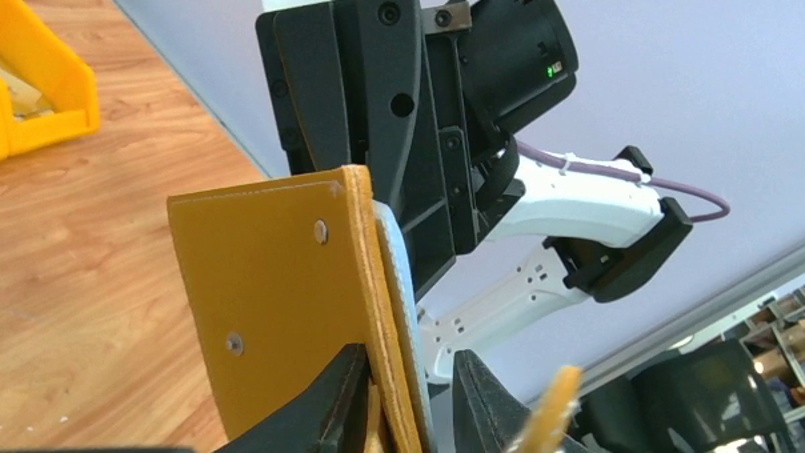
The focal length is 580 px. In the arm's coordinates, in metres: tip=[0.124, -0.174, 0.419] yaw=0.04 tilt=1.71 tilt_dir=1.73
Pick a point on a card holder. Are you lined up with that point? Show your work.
Card holder: pixel (273, 284)
Going straight down, the gripper lands: below the picture
Gap right in the picture: about -0.037 m
Gap up in the picture: about 0.004 m
Picture right, in the arm's axes = (cos(yaw), sin(yaw)) = (cos(0.04), sin(0.04)) = (0.999, 0.040)
Picture up, in the arm's axes = (-sin(yaw), cos(yaw)) = (-0.040, 0.999)
Move = gap right * picture right + gap up * picture up = -0.037 * (0.999, 0.040) + 0.004 * (-0.040, 0.999) = (-0.037, 0.003) m
New position = tip + move = (0.124, -0.174) + (-0.037, 0.003) = (0.087, -0.171) m
Distance to move = sqrt((-0.037)^2 + 0.003^2) = 0.037 m
Lined up (within 0.02 m)? 0.037 >= 0.02, so no
